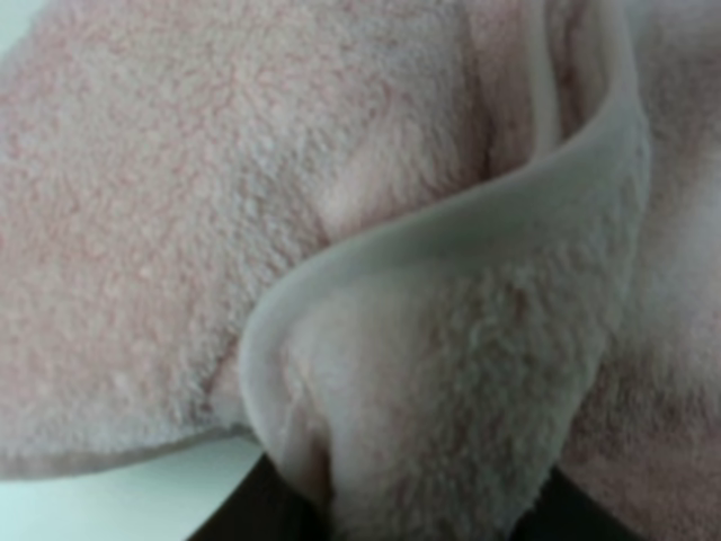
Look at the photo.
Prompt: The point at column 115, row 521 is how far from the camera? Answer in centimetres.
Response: Approximately 12.8 cm.

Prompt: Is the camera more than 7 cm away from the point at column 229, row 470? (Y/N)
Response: Y

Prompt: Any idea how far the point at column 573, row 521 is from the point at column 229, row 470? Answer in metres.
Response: Estimated: 0.070 m.

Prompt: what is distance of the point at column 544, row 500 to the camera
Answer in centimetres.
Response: Roughly 8.5 cm from the viewpoint.

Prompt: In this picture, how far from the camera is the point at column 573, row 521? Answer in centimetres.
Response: 8.1 cm, roughly.

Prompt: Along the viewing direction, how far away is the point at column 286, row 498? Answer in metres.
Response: Close to 0.089 m.

